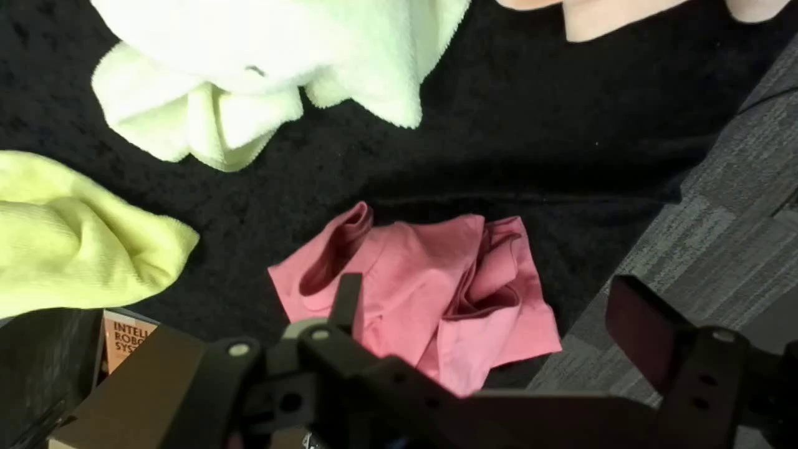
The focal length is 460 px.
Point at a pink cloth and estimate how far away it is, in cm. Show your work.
Location: (458, 315)
Endpoints: (275, 285), (551, 312)
Apparent span = sqrt((551 - 275)**2 + (312 - 285)**2) = 277 px
Real span ~ 18.9 cm
Distance from the camera = focal length * real span / apparent span = 460 * 18.9 / 277 = 31.4 cm
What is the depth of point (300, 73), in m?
0.209
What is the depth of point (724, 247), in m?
1.246
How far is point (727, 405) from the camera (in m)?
0.084
